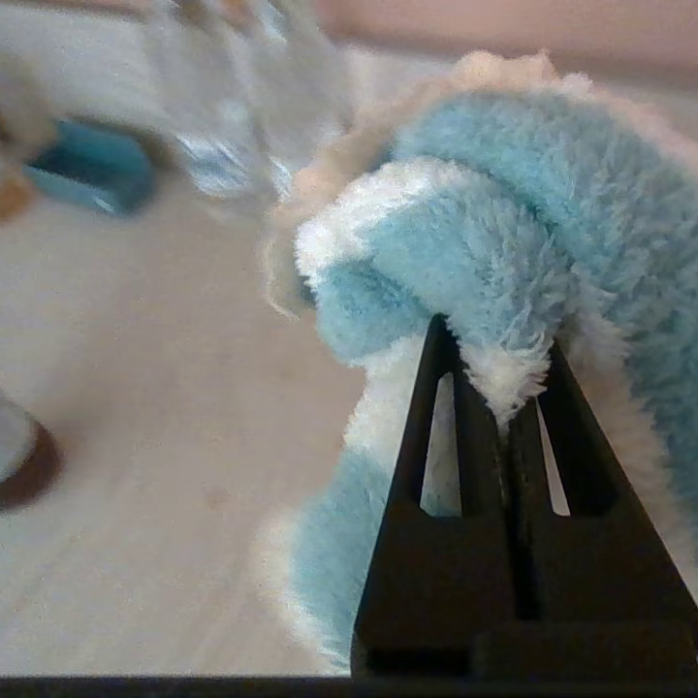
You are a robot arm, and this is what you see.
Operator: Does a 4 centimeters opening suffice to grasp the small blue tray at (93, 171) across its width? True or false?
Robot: False.
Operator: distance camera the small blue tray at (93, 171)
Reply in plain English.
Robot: The small blue tray at (93, 171) sits 59.1 centimeters from the camera.
